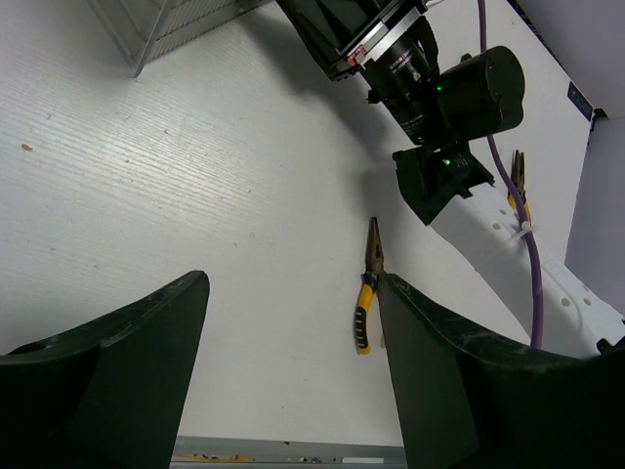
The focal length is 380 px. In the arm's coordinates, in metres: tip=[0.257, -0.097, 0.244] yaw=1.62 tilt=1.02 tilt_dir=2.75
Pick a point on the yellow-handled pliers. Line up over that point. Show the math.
Yellow-handled pliers: pixel (374, 258)
Where the gripper would land: (152, 256)
Gap right in the image ≈ 0.252 m
Gap up in the image ≈ -0.007 m
Image right, in the arm's axes = (cos(yaw), sin(yaw)) = (cos(1.62), sin(1.62)) = (-0.049, 0.999)
Image up, in the arm's axes = (-sin(yaw), cos(yaw)) = (-0.999, -0.049)
Move = gap right · image right + gap up · image up = 0.252 · (-0.049, 0.999) + (-0.007) · (-0.999, -0.049) = (-0.005, 0.252) m
New position = tip + move = (0.257, -0.097) + (-0.005, 0.252) = (0.252, 0.155) m
Length of the move = √((-0.005)² + 0.252²) = 0.252 m
Lined up to begin with (within 0.02 m)? 0.252 ≥ 0.02, so no
